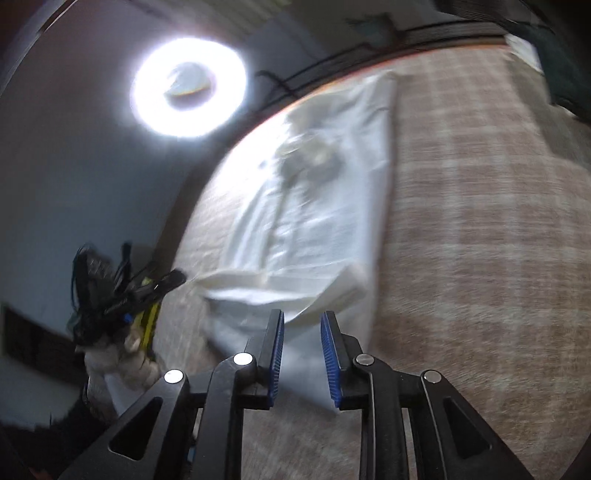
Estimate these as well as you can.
Input: Between the shirt at (314, 207) and pixel (482, 315), which is further from where the shot was taken?
Output: shirt at (314, 207)
Input: Between pixel (427, 211) and pixel (140, 226), which is further from where the shot was taken?
Output: pixel (140, 226)
Input: Between pixel (457, 333) and pixel (316, 247), which is further from where the shot was taken?
Output: pixel (316, 247)
Input: Between pixel (407, 215) and pixel (467, 279), which is further from where the shot was taken?
Output: pixel (407, 215)
Input: Calculate the distance from pixel (427, 211) to the shirt at (314, 207). (Unit: cm) Leave out the unit.
Output: 10.9
Input: Compute the norm of the vector from pixel (407, 215) to pixel (467, 279). (Unit: cm) Leave out the unit.
Output: 6.7
